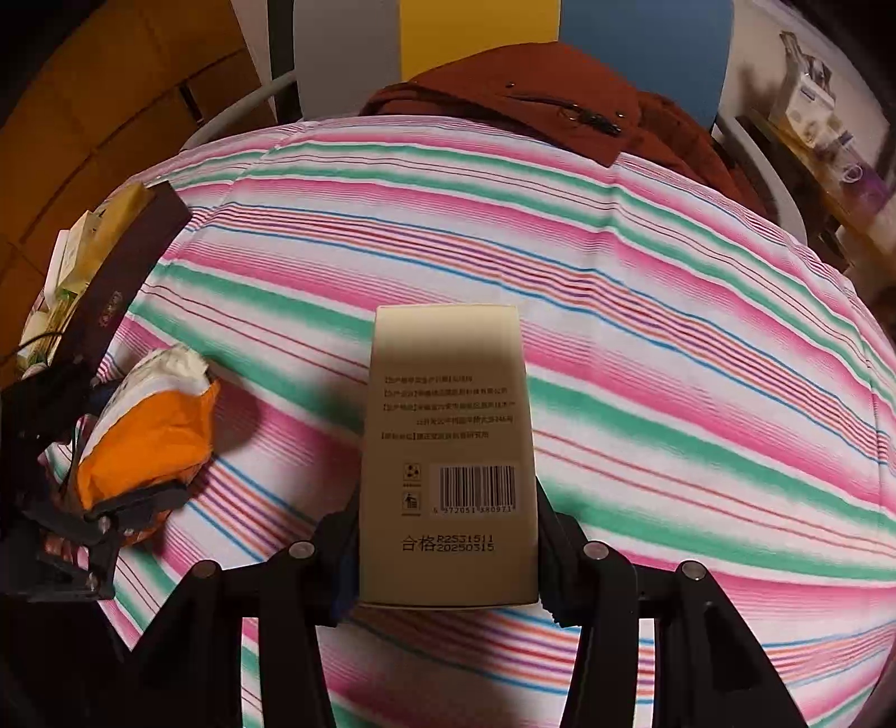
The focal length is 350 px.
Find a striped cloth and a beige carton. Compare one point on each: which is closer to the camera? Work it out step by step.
Striped cloth: pixel (714, 382), depth ≈ 14.7 cm
Beige carton: pixel (449, 519), depth ≈ 8.9 cm
Comparison: 8.9 < 14.7
Answer: beige carton
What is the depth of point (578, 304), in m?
0.170
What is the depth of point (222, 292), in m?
0.193
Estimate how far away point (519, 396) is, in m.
0.106
